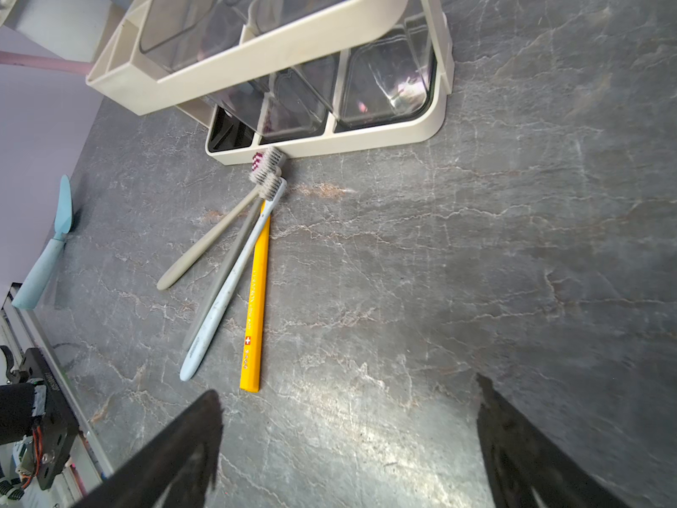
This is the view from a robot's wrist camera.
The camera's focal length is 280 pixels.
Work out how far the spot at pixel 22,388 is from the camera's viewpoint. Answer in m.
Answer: 0.37 metres from the camera.
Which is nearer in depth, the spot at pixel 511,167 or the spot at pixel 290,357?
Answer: The spot at pixel 511,167, by the look of it.
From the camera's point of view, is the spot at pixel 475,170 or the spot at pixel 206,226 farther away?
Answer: Probably the spot at pixel 206,226.
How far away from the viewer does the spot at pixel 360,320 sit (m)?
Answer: Somewhere near 0.19 metres.
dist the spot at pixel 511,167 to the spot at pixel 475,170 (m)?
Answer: Straight line: 0.02 metres.
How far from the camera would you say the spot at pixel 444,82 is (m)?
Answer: Roughly 0.18 metres from the viewpoint.
